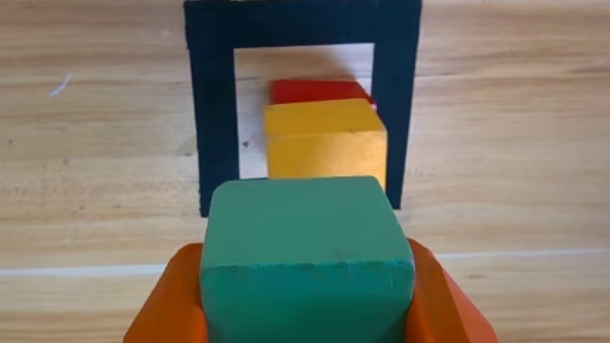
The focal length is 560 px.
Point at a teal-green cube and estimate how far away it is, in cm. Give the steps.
Position in the image: (307, 259)
Edges: (202, 295), (413, 289)
Apparent size = √((413 − 202)² + (295 − 289)²) = 211 px
Actual size ≈ 4.2 cm
Depth = focal length × actual size ÷ apparent size = 560 × 4.2 ÷ 211 = 11.1 cm
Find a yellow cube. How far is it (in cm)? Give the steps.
Position in the image: (336, 138)
Edges: (268, 143), (386, 143)
Apparent size = 386 − 268 = 118 px
Actual size ≈ 3.9 cm
Depth = focal length × actual size ÷ apparent size = 560 × 3.9 ÷ 118 = 18.5 cm
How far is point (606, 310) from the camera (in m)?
0.322
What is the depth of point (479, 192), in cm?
28.4
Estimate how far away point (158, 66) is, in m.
0.250
